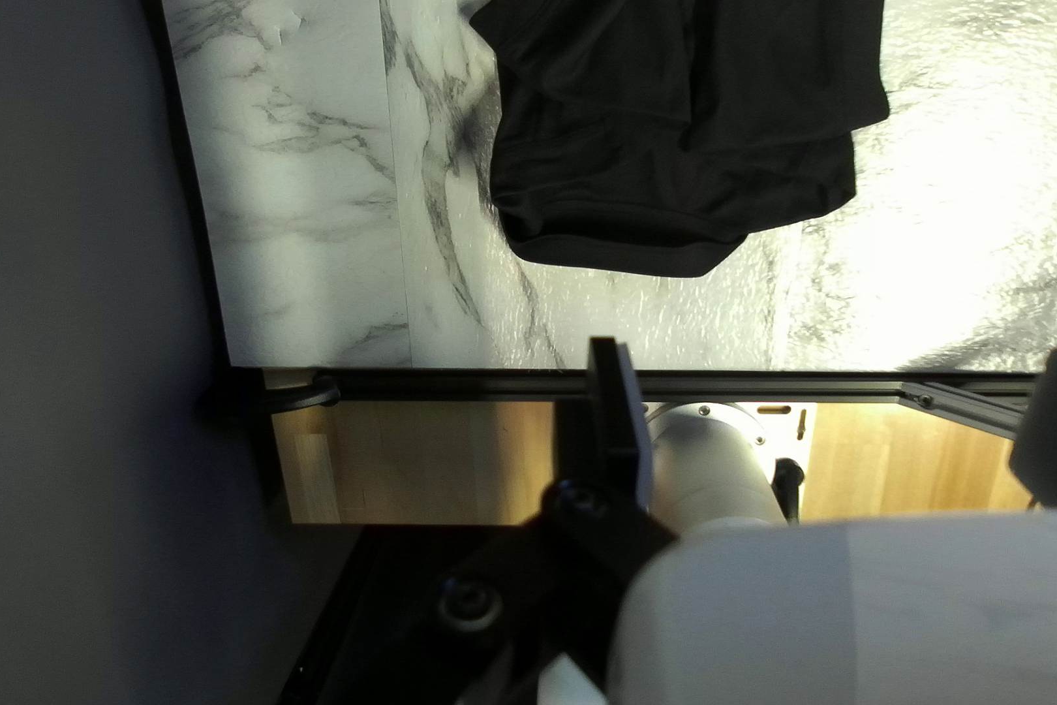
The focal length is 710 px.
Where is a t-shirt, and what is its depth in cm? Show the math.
Location: (688, 104)
Endpoints: (496, 138), (850, 138)
Size in the image = 850 - 496 = 354 px
Actual size ≈ 24.7 cm
Distance from the camera = focal length * actual size / size in the image = 710 * 24.7 / 354 = 49.5 cm
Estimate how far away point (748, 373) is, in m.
0.58
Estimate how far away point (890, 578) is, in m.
0.07
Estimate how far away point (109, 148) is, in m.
0.48
